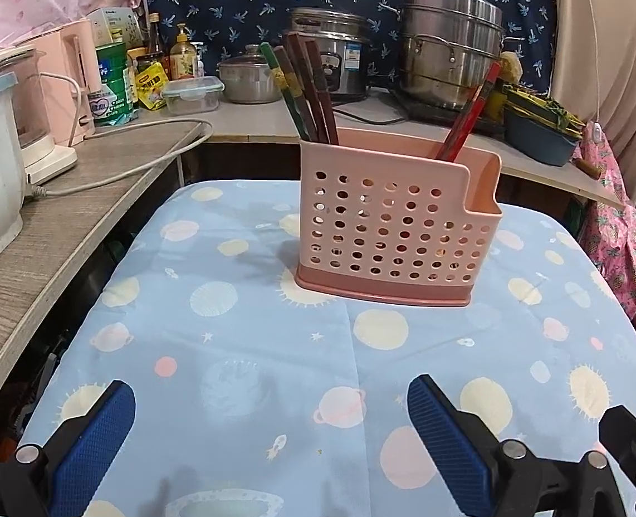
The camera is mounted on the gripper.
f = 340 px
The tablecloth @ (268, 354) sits 0.270 metres from the camera.
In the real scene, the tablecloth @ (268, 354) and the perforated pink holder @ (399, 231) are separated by 0.149 metres, point to point.
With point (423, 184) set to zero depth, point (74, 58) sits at 0.157 metres.
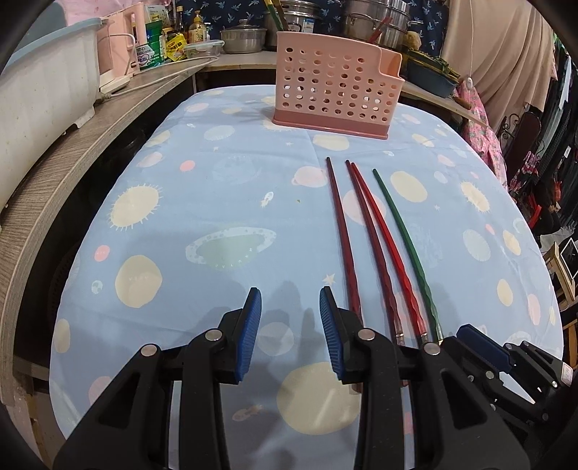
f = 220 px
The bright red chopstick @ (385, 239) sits 0.187 metres from the camera.
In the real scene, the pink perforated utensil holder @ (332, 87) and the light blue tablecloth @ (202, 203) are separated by 0.226 metres, point to point.
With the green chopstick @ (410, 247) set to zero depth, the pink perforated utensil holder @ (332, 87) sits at 0.068 metres.
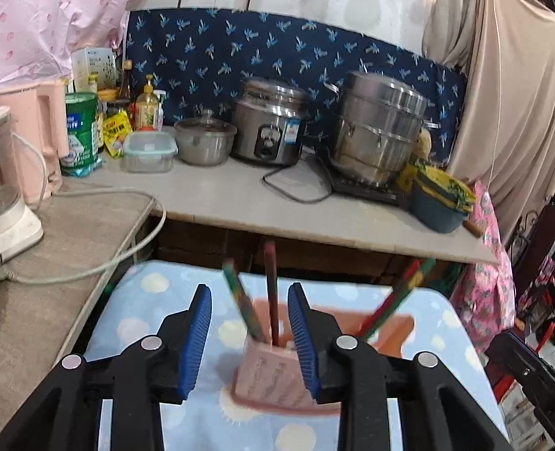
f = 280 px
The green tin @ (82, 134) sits 0.517 metres from the camera.
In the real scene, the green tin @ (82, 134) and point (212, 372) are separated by 0.600 metres, point to point.
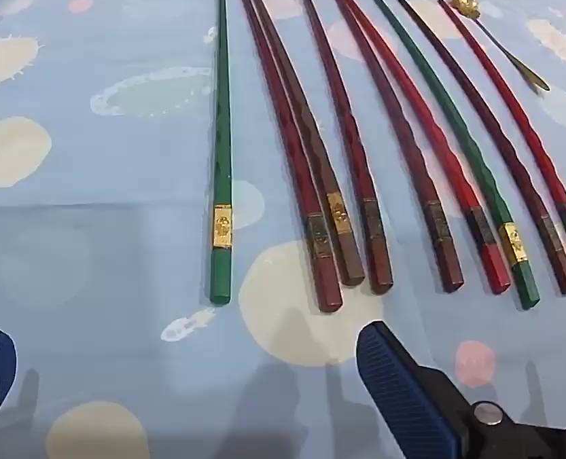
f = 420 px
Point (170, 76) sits 0.209 metres from the camera.
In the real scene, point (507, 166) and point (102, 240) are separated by 0.204 metres, point to point.
